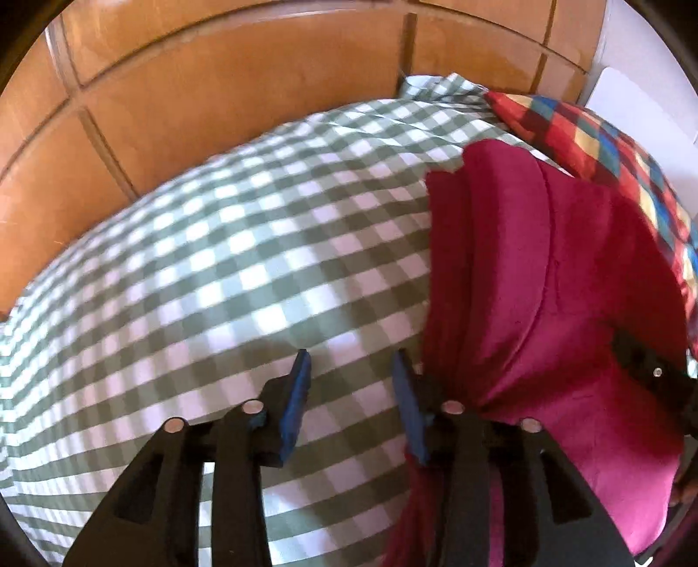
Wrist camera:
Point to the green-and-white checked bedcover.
(227, 244)

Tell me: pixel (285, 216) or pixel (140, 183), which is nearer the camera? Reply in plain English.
Comparing how far pixel (285, 216) and pixel (140, 183) are from the camera, the nearer is pixel (285, 216).

